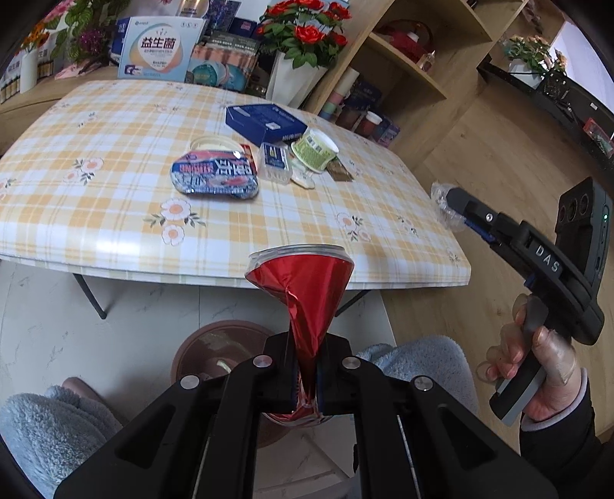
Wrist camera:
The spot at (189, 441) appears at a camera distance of 42 millimetres.
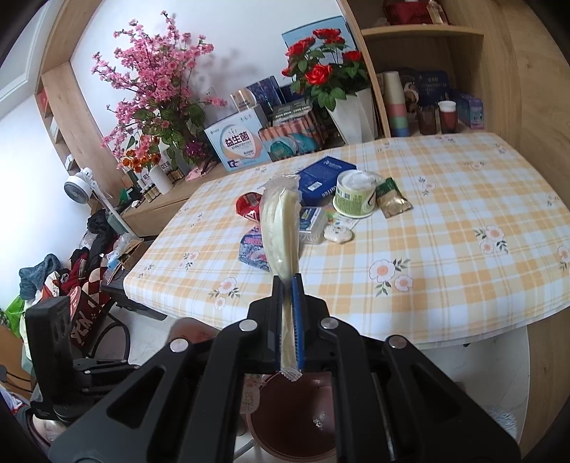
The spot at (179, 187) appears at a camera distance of 1230 millimetres.
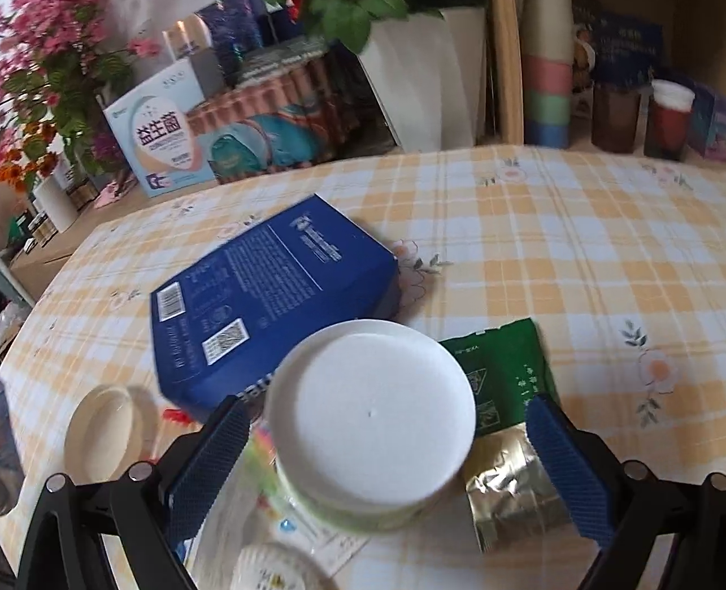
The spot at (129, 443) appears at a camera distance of 185 millimetres.
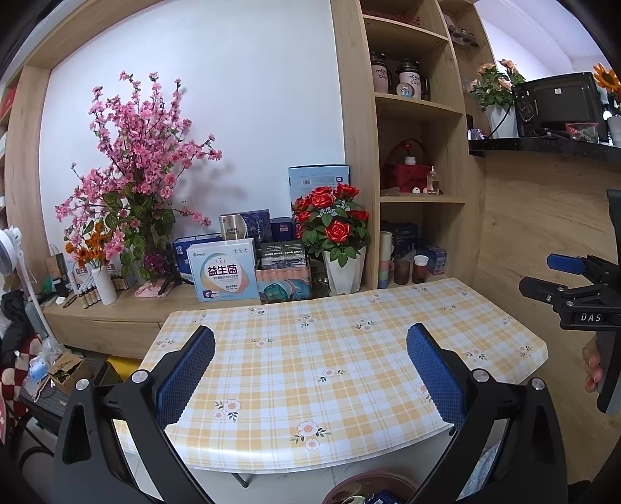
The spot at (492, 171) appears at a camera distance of 740 millimetres.
